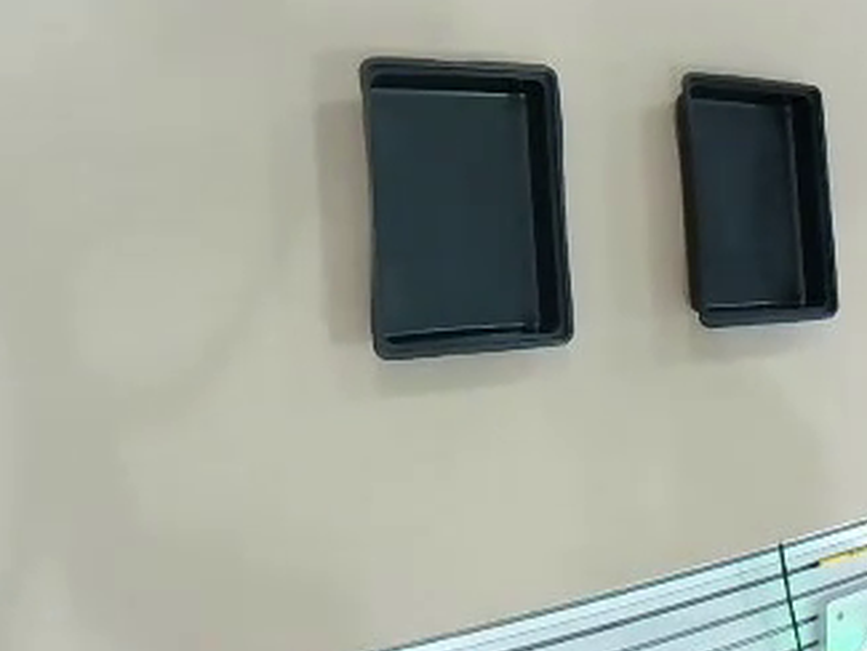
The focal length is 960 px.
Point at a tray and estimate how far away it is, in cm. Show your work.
Position in the image: (462, 137)
Opposite edges: (372, 210), (561, 201)
Span in pixels = √((561 - 372)² + (210 - 201)²) = 189 px
Real span ≈ 12.8 cm
Depth = focal length · real span / span in pixels = 960 · 12.8 / 189 = 65.0 cm
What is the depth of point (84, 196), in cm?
52.8
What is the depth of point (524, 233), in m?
0.658
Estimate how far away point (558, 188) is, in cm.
64.2
